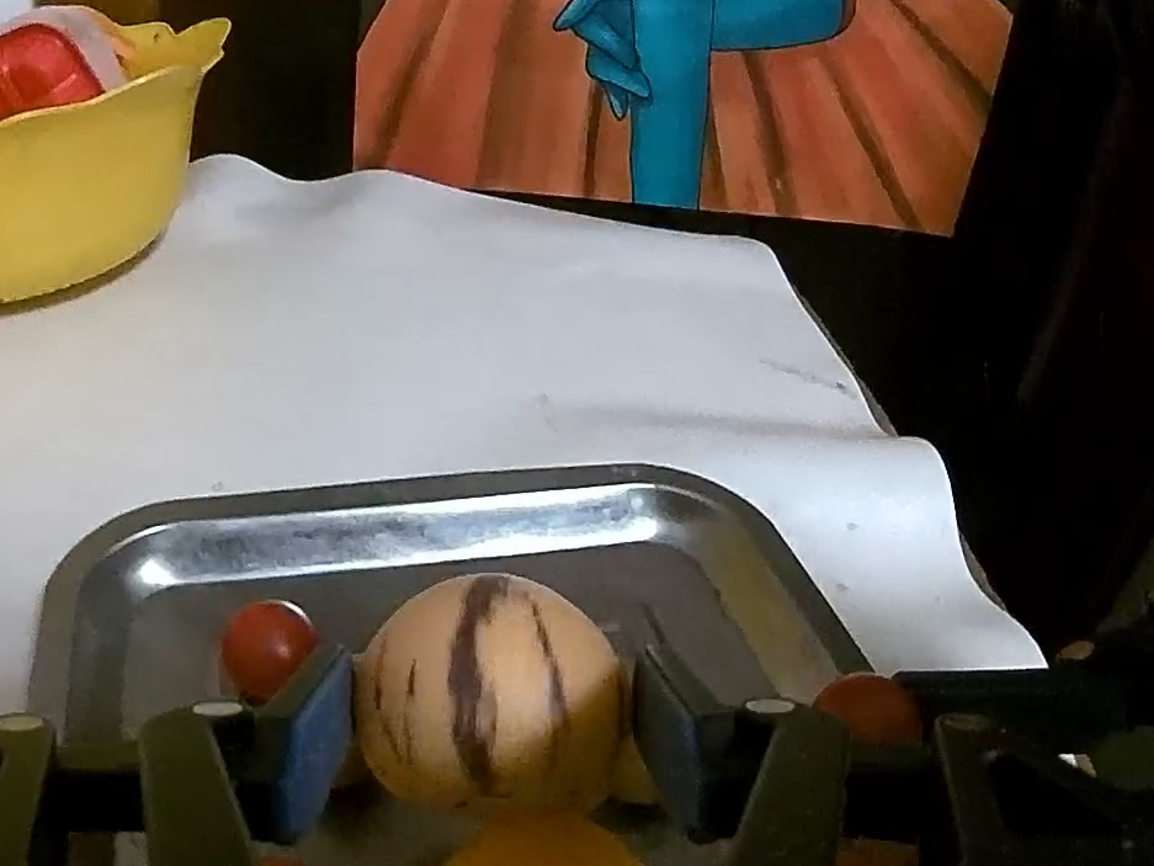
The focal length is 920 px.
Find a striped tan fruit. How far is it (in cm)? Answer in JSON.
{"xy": [487, 690], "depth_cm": 13.9}
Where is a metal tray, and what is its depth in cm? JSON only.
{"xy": [658, 551], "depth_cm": 26.9}
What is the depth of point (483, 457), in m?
0.308
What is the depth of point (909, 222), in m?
0.818
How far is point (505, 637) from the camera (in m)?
0.144
